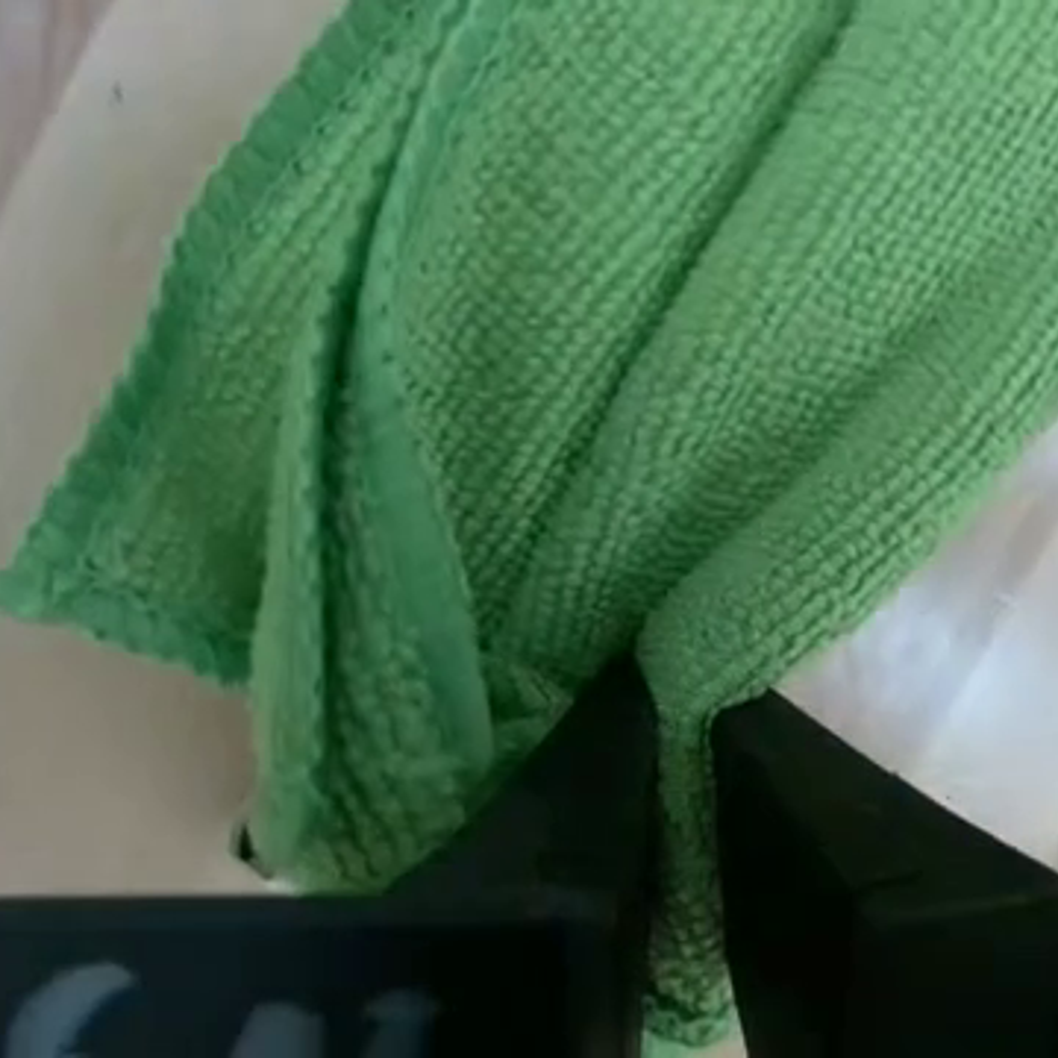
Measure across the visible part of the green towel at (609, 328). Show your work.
Real span ≈ 7.7 cm
Edge pixels: (253, 121), (946, 525)
Span in pixels = √((946 - 253)² + (525 - 121)²) = 802 px
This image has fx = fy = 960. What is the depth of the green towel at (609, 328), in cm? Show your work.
Distance from the camera = focal length × real span / span in pixels = 960 × 7.7 / 802 = 9.2 cm
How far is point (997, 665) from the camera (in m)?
0.138
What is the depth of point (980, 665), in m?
0.137
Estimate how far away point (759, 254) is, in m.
0.097
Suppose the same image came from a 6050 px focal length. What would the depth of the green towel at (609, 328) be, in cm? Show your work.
Distance from the camera = focal length × real span / span in pixels = 6050 × 7.7 / 802 = 58.1 cm
